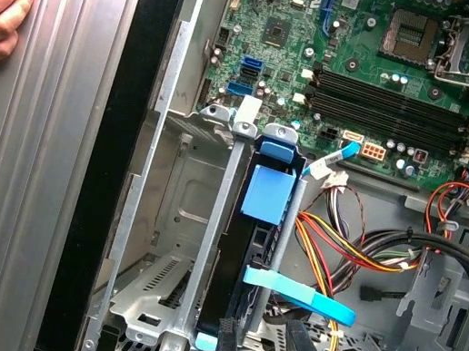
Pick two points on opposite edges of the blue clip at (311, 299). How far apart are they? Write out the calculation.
Actual span ≈ 6.1 cm
Edge pixels: (246, 271), (354, 318)
Apparent span = sqrt((354 - 246)^2 + (318 - 271)^2) = 118 px
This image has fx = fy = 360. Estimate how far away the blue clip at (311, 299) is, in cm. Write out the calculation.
Distance from the camera = focal length * actual span / apparent span = 360 * 6.1 / 118 = 18.6 cm
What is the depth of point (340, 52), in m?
0.310
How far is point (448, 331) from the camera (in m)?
0.323
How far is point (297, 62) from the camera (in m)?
0.312
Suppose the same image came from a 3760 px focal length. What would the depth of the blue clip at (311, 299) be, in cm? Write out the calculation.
Distance from the camera = focal length * actual span / apparent span = 3760 * 6.1 / 118 = 194.4 cm
